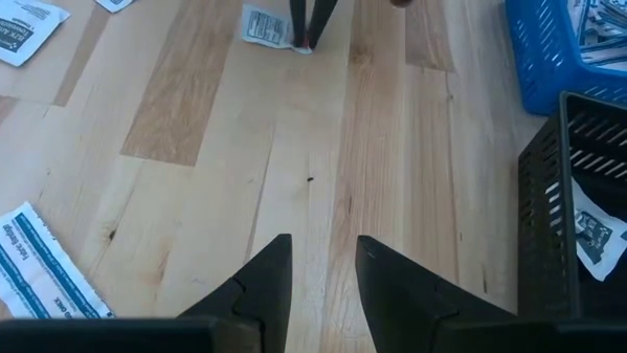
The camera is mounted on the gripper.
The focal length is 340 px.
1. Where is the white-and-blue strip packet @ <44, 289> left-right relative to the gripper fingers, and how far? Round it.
Left 14 centimetres.
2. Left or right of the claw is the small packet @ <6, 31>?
Left.
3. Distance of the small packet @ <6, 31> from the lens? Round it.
Roughly 23 centimetres.
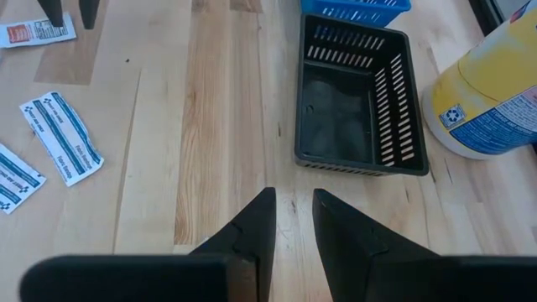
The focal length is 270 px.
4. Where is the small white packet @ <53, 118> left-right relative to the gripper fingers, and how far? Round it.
Left 20 centimetres.
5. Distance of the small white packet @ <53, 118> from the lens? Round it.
Roughly 24 centimetres.
